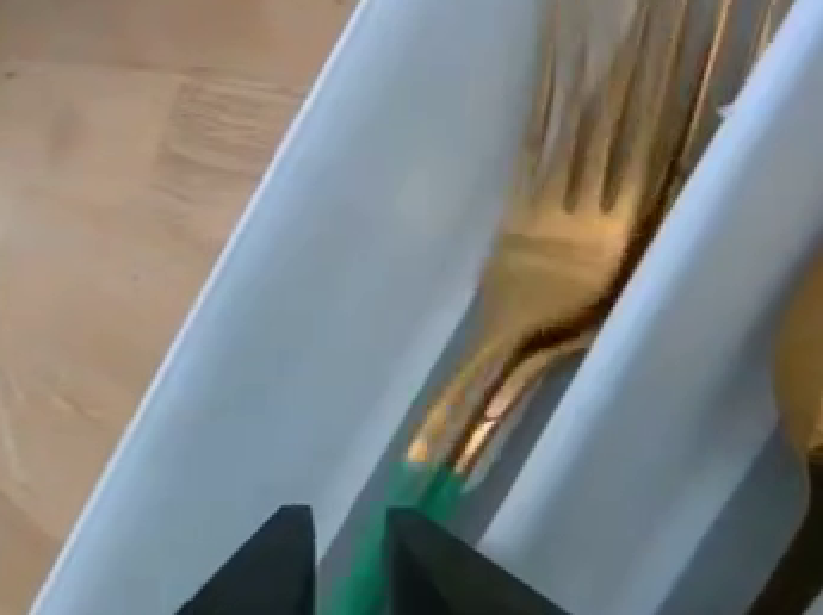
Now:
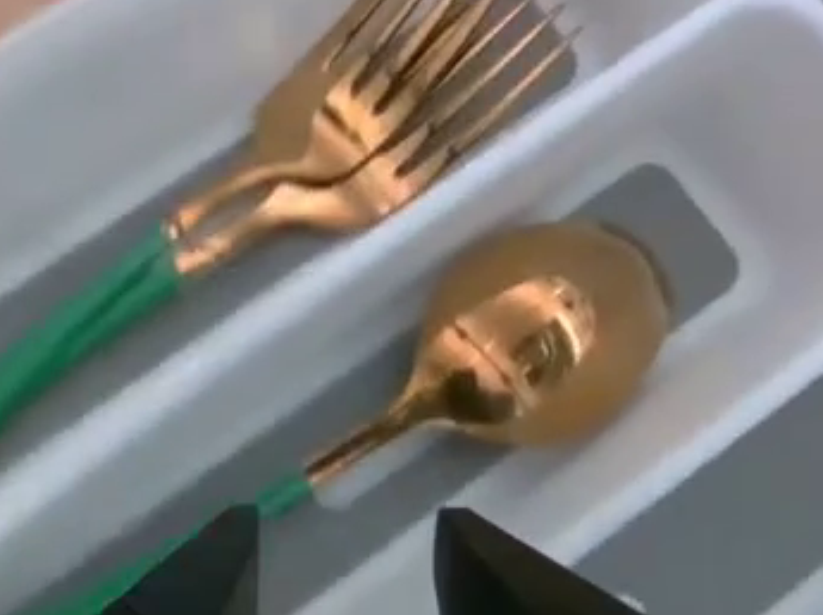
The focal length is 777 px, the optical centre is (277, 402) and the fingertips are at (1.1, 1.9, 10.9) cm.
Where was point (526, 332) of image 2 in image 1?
out of view
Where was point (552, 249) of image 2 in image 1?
out of view
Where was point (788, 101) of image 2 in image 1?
out of view
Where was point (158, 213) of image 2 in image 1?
[413, 428]
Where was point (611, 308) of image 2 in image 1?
out of view
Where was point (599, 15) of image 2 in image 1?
out of view
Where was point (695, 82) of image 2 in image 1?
out of view
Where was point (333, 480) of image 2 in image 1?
out of view
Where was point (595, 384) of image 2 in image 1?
out of view
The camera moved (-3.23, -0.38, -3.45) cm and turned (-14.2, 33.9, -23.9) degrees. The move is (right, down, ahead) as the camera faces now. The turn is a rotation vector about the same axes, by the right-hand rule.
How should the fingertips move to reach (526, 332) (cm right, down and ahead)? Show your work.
Same point in image 1: out of view, so can't triangulate
Depth by eye ≈ 15.8 cm
Right of the camera = (x - centre x) × depth / focal length = (526 - 277) × 15.8 / 777 = 5.1 cm
Down from the camera = (y - centre y) × depth / focal length = (332 - 402) × 15.8 / 777 = -1.4 cm
Offset = (right, down, depth) - fingertips = (5.1, -1.4, 15.8) - (1.1, 1.9, 10.9) = (4.0, -3.3, 4.9) cm
Between the fingers? no
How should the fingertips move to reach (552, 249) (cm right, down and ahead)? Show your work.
Same point in image 1: out of view, so can't triangulate
Depth by eye ≈ 16.4 cm
Right of the camera = (x - centre x) × depth / focal length = (552 - 277) × 16.4 / 777 = 5.8 cm
Down from the camera = (y - centre y) × depth / focal length = (249 - 402) × 16.4 / 777 = -3.2 cm
Offset = (right, down, depth) - fingertips = (5.8, -3.2, 16.4) - (1.1, 1.9, 10.9) = (4.7, -5.1, 5.5) cm
Between the fingers? no
